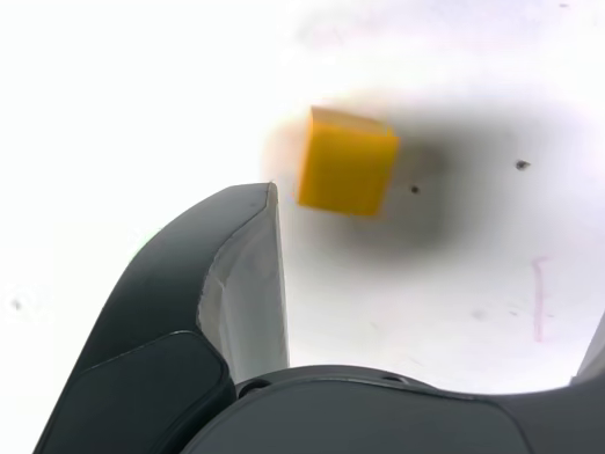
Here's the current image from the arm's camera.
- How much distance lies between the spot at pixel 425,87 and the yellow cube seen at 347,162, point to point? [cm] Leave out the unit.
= 6.4
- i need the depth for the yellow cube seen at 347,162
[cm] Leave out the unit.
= 20.9
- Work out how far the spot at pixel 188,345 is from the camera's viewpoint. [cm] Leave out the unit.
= 7.2
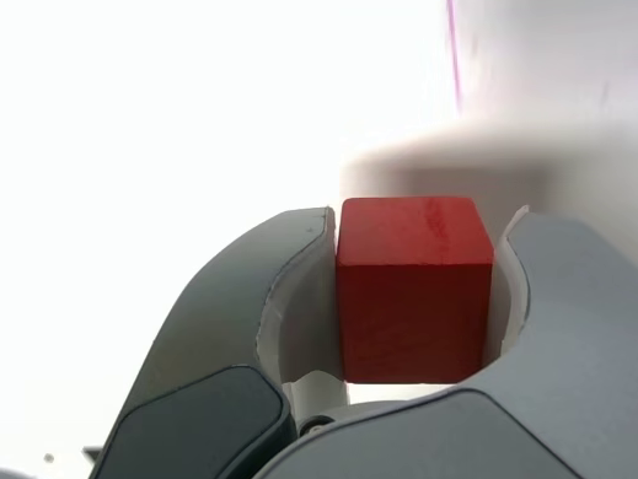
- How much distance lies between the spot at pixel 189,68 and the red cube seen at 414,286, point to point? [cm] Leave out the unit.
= 13.5
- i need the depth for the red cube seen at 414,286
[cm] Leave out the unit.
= 10.8
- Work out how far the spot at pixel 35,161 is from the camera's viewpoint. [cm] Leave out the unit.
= 23.2
